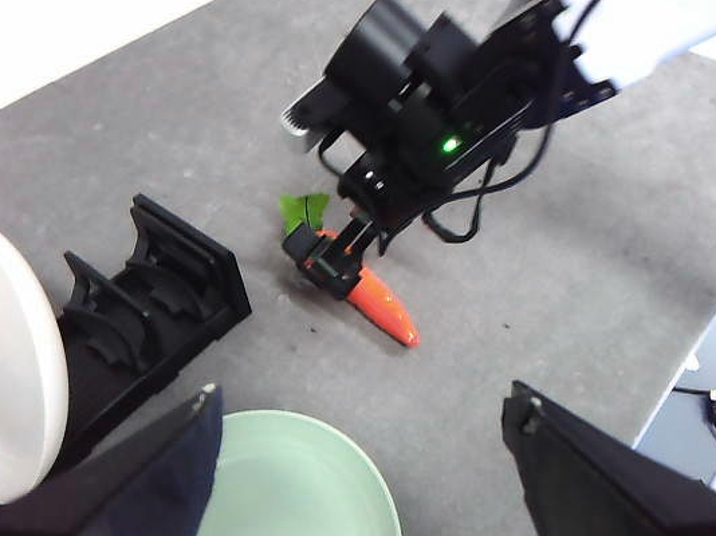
side-to-side offset of the green plate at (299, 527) from fingertips
Answer in cm.
4.4 cm left
how far forward along the gripper's axis is the green plate relative to the finger tips
Answer in cm.
21.5 cm
